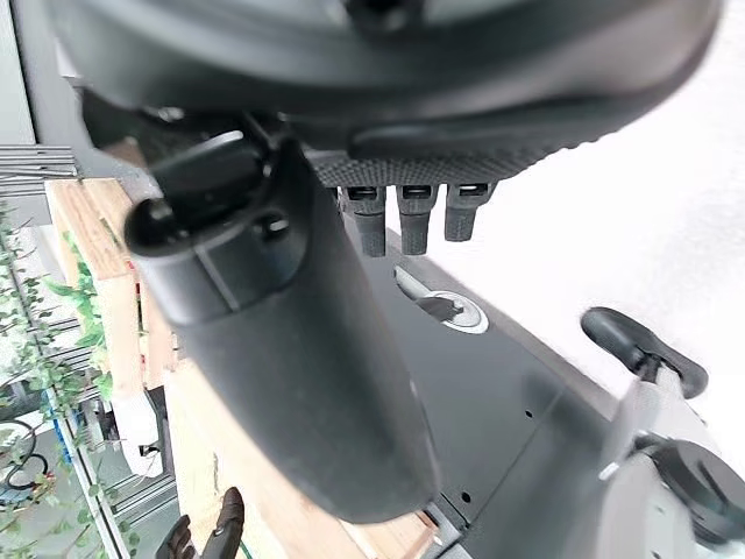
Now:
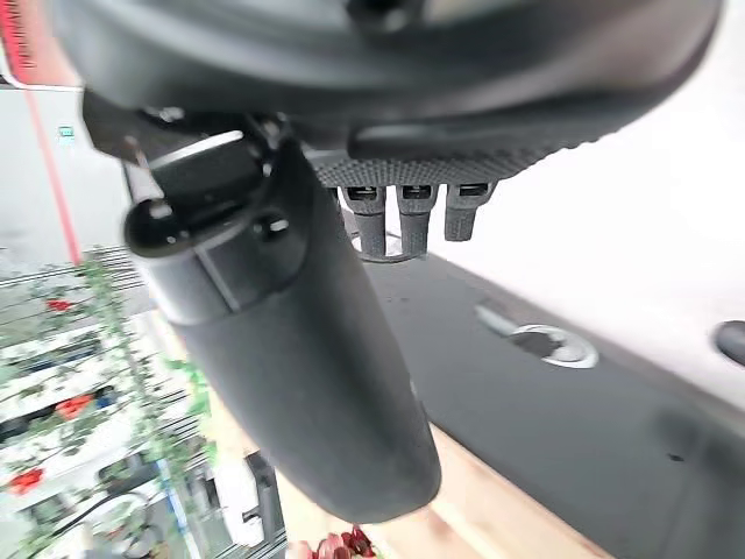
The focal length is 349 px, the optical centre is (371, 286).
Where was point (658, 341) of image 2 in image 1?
[539, 317]
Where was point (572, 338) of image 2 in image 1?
[472, 306]
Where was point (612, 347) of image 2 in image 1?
[503, 318]
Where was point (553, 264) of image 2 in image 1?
hidden
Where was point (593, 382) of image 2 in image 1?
[480, 347]
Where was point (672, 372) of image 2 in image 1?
[545, 344]
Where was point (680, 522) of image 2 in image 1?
[522, 465]
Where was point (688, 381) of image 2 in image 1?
[556, 353]
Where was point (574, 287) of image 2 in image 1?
[482, 260]
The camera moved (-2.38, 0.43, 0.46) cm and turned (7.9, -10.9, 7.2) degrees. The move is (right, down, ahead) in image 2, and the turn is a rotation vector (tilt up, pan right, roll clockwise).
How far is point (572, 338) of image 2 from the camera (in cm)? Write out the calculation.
Match in image 1: (472, 306)
Lens distortion: small
With the camera's turn undone = (472, 306) rotated by (-7.9, 10.9, -7.2) degrees = (557, 340)
Parallax in x = 557 - 572 = -15 px
Pixels from centre = 557 - 371 = 186 px
Depth = (focal length * move right - pixels from centre * move ahead) / parallax = (349 * (-2.38) - 186 * 0.46) / (-15) = (-830.62 - 85.56) / (-15) = -916.18 / (-15) = 61.1 cm
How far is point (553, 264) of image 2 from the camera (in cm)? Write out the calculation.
Match in image 1: hidden, so can't triangulate
Depth: about 63.9 cm
